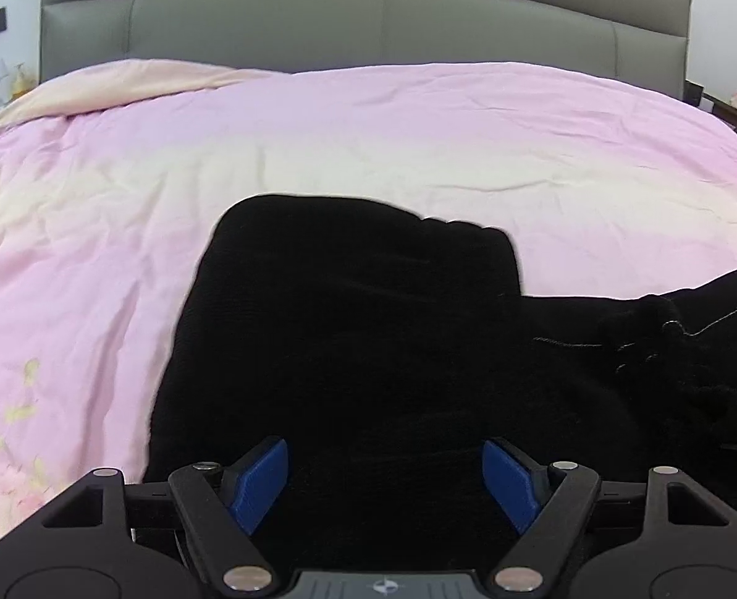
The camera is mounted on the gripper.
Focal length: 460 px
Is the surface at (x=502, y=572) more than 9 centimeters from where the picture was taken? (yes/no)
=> no
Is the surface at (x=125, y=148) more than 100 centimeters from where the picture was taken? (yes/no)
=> no
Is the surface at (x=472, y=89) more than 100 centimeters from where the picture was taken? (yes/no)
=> no
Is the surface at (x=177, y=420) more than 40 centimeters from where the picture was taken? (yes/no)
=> no
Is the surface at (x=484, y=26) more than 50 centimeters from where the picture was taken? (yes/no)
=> yes
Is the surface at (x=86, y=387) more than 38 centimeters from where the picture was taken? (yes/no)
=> no
